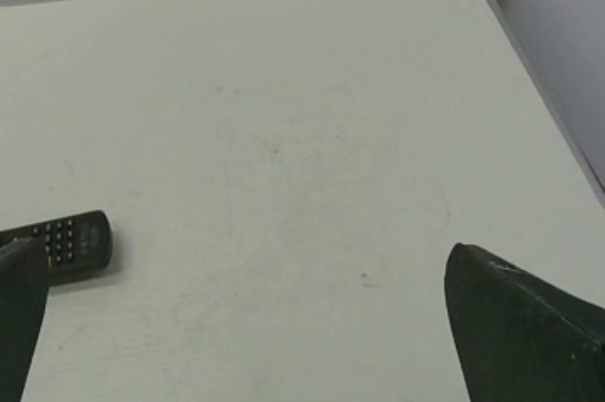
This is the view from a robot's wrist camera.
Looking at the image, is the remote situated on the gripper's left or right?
left
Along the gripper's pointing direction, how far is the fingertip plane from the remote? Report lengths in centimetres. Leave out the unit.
17.4
